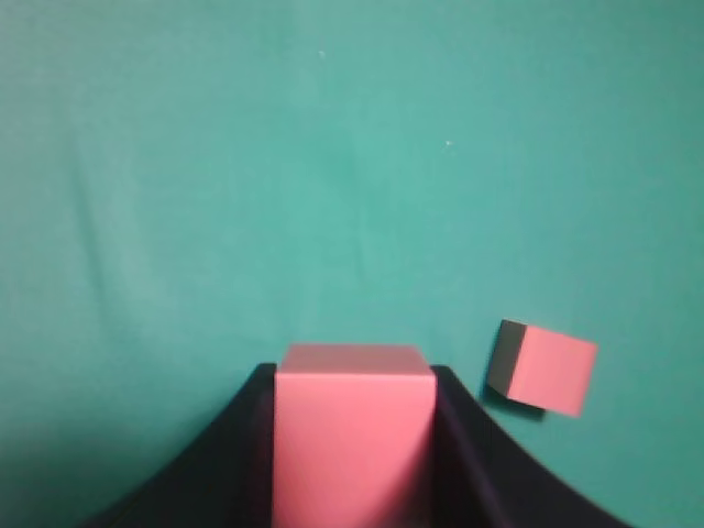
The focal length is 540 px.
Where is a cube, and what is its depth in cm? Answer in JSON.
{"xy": [541, 367], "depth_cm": 22.4}
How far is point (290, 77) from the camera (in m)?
0.24
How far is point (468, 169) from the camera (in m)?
0.25
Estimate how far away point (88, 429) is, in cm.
24.2
